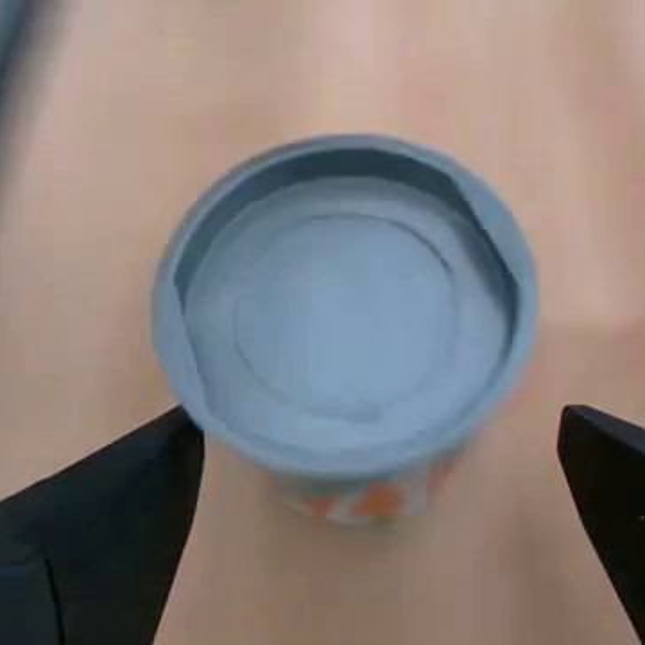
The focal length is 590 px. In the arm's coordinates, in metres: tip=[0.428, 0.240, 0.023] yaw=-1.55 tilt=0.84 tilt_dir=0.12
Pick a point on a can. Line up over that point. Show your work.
Can: pixel (350, 332)
Going straight down, the gripper lands at: (390, 425)
Gap right in the image: about -0.006 m
Gap up in the image: about 0.007 m
Image right, in the arm's axes = (cos(yaw), sin(yaw)) = (cos(-1.55), sin(-1.55)) = (0.021, -1.000)
Image up, in the arm's axes = (-sin(yaw), cos(yaw)) = (1.000, 0.021)
Move = gap right * image right + gap up * image up = -0.006 * (0.021, -1.000) + 0.007 * (1.000, 0.021) = (0.007, 0.006) m
New position = tip + move = (0.428, 0.240) + (0.007, 0.006) = (0.435, 0.246) m
Length of the move = sqrt(0.007^2 + 0.006^2) = 0.009 m
Lined up already (within 0.02 m)? 0.009 < 0.02, so yes
